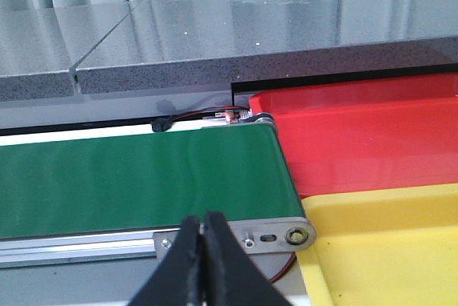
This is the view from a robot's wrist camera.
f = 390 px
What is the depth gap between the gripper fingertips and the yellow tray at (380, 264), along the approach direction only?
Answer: 16.7 cm.
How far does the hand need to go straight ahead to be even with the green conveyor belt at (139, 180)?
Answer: 21.0 cm.
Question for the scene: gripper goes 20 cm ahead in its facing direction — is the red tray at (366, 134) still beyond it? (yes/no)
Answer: Yes.
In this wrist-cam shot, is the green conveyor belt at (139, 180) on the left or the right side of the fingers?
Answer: Left.
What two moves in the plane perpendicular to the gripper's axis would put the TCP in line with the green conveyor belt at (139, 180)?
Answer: 5.7 cm to the left, 8.5 cm down.
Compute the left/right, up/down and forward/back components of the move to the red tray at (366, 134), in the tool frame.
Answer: 20.8 cm to the right, 10.4 cm down, 37.9 cm forward.
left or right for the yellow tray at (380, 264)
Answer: Right.
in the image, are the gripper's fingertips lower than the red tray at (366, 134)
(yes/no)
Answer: Yes.
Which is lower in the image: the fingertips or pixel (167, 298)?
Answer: Pixel (167, 298).
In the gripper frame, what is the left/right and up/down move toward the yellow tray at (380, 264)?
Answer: 14.2 cm to the right, 13.8 cm down.
